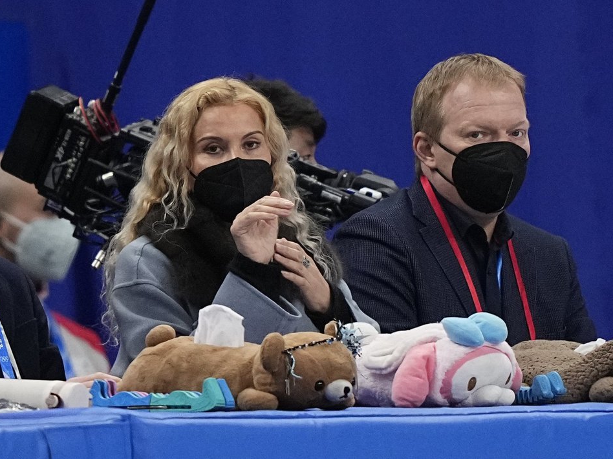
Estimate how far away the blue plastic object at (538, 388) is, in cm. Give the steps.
Endpoints: (515, 402), (565, 387)
True size ≈ 7.6 cm
Size in the image = √((565 - 515)² + (402 - 387)²) = 52 px
Focal length ≈ 7660 px
Depth = focal length · true size / size in the image = 7660 · 7.6 / 52 = 1119.5 cm
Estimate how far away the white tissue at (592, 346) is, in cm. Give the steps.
Endpoints: (575, 352), (605, 340)
True size ≈ 4.8 cm
Size in the image = √((605 - 575)² + (352 - 340)²) = 32 px
Depth = focal length · true size / size in the image = 7660 · 4.8 / 32 = 1149.0 cm
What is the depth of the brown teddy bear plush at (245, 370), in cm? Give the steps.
Endpoints: (122, 375), (357, 372)
True size ≈ 33.7 cm
Size in the image = √((357 - 122)² + (375 - 372)²) = 235 px
Depth = focal length · true size / size in the image = 7660 · 33.7 / 235 = 1098.5 cm
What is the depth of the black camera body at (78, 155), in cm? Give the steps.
Endpoints: (102, 99), (56, 214)
True size ≈ 20.3 cm
Size in the image = √((102 - 56)² + (214 - 99)²) = 124 px
Depth = focal length · true size / size in the image = 7660 · 20.3 / 124 = 1254.0 cm
